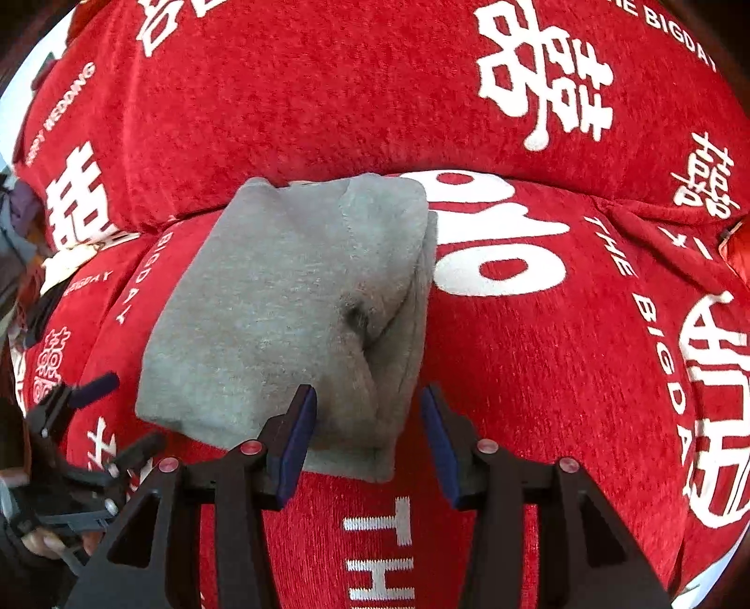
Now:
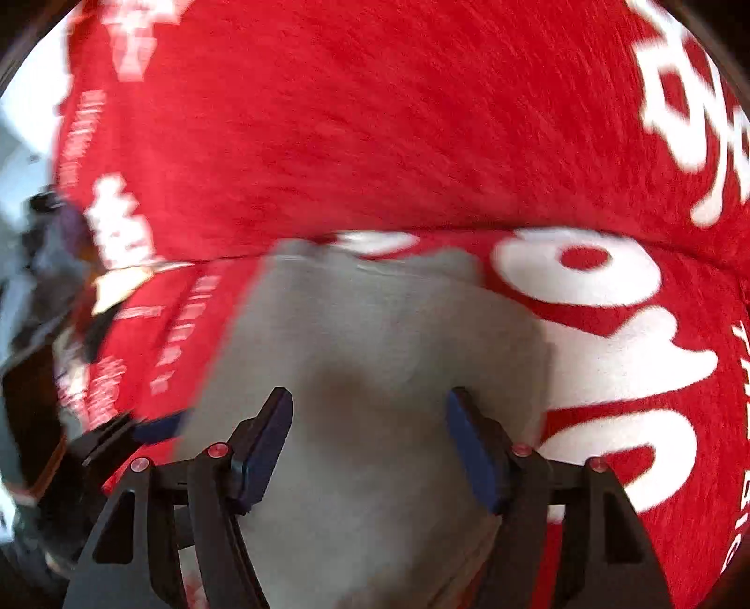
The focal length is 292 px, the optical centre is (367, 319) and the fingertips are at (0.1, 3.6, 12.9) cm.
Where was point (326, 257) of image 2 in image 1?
[288, 184]
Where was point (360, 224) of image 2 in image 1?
[309, 172]
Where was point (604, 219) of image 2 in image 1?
[466, 157]
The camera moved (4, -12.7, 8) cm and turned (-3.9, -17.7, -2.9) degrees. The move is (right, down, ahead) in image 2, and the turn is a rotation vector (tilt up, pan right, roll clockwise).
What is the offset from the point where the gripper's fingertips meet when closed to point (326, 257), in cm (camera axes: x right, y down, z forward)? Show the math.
Match in image 1: (288, 184)
Lens distortion: too large to triangulate
Depth by eye ≈ 21.2 cm
Right of the camera ≈ -3.1 cm
Down from the camera ≈ -4.7 cm
Offset = (right, down, depth) − fingertips = (-3.1, -4.7, 21.2) − (0.1, 3.6, 12.9) = (-3.2, -8.3, 8.3) cm
Between the fingers? no
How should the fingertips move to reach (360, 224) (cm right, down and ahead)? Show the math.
Match in image 1: (309, 172)
Lens distortion: too large to triangulate
Depth by eye ≈ 22.8 cm
Right of the camera ≈ -0.6 cm
Down from the camera ≈ -7.8 cm
Offset = (right, down, depth) − fingertips = (-0.6, -7.8, 22.8) − (0.1, 3.6, 12.9) = (-0.7, -11.4, 9.9) cm
Between the fingers? no
